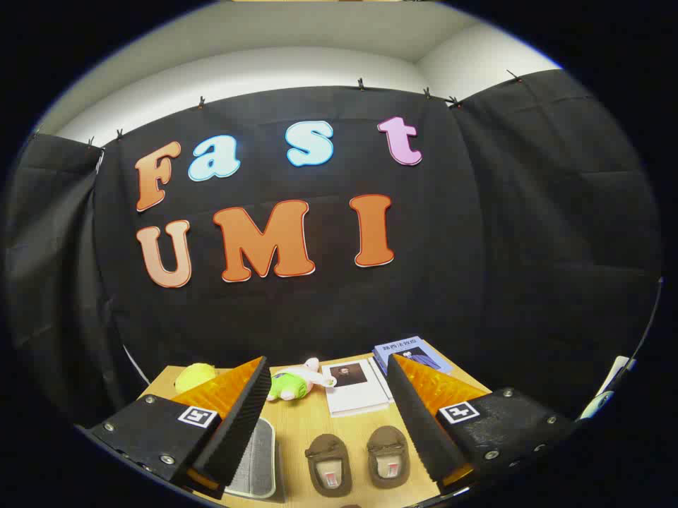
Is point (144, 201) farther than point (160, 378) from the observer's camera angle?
Yes

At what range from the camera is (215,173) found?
78.3 centimetres

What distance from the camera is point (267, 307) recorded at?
830mm

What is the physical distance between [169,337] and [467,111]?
195.2 centimetres

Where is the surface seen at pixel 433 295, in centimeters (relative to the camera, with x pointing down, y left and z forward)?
(19.8, -40.8, 91.8)

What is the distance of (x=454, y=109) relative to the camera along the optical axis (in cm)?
90.9

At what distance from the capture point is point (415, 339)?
694mm

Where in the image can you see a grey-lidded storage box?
(256, 463)

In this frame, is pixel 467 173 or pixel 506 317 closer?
pixel 506 317

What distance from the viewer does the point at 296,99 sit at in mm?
814

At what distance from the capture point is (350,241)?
2.843 ft

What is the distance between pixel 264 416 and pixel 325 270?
2.010ft

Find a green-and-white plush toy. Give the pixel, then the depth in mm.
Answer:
(293, 383), 512 mm

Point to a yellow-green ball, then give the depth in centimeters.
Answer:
(194, 377), 51.5 centimeters

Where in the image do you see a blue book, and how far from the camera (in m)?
(409,353), 0.612 m

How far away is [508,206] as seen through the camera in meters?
0.80

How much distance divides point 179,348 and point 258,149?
1.05 metres

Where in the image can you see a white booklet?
(357, 386)

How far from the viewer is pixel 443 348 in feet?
3.06

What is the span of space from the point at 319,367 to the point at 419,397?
28.99 inches

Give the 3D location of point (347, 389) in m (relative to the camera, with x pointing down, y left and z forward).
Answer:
(0.437, -0.028, 0.550)

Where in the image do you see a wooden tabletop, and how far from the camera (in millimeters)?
(301, 422), 439 millimeters
